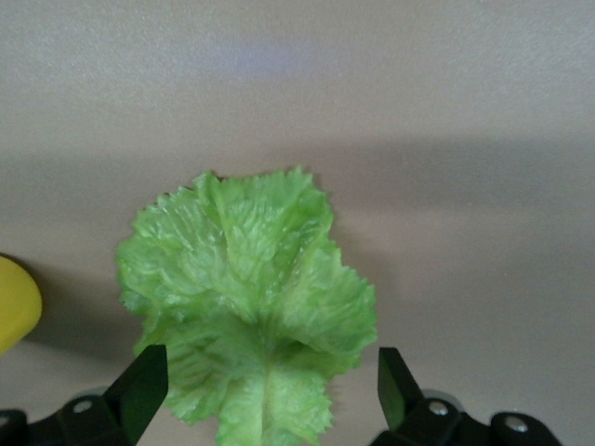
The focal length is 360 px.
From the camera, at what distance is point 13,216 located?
0.17 m

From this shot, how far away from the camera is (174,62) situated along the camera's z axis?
14.6 centimetres

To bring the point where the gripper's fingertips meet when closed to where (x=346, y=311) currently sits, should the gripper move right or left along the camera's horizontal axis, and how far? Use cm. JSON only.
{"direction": "right", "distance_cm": 3.1}

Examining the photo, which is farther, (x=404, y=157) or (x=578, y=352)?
(x=578, y=352)

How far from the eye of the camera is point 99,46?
0.473ft

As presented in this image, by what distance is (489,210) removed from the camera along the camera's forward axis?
16.3 cm

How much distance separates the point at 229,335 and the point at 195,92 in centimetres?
10.7

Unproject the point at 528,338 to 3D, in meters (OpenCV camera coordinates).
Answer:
(0.117, 0.059, 0.183)

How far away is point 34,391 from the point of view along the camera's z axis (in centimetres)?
19.7

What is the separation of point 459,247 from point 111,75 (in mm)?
171

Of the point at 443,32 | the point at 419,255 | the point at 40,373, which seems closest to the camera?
the point at 443,32

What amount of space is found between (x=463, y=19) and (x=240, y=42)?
88mm

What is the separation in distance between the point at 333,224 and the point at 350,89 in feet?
0.19

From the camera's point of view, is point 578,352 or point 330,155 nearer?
point 330,155

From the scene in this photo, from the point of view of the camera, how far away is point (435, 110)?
0.492ft

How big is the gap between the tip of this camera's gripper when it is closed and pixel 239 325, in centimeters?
2.2

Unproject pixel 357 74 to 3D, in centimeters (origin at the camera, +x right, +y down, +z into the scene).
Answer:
(2.4, -6.1, 14.6)

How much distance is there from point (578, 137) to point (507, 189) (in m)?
0.04

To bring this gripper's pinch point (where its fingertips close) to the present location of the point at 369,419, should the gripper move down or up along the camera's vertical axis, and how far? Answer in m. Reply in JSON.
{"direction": "down", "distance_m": 0.049}

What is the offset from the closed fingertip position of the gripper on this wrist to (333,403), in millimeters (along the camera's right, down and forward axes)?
(29, 39, 33)

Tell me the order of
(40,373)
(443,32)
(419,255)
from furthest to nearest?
(40,373) > (419,255) > (443,32)

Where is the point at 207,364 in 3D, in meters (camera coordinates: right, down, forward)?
(-0.041, 0.063, 0.161)

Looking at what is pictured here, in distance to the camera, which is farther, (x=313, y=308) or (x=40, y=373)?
(x=40, y=373)

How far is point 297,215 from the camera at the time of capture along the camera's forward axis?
6.04 inches

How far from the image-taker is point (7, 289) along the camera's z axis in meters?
0.16

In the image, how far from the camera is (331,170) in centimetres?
15.8

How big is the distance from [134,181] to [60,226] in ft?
0.14
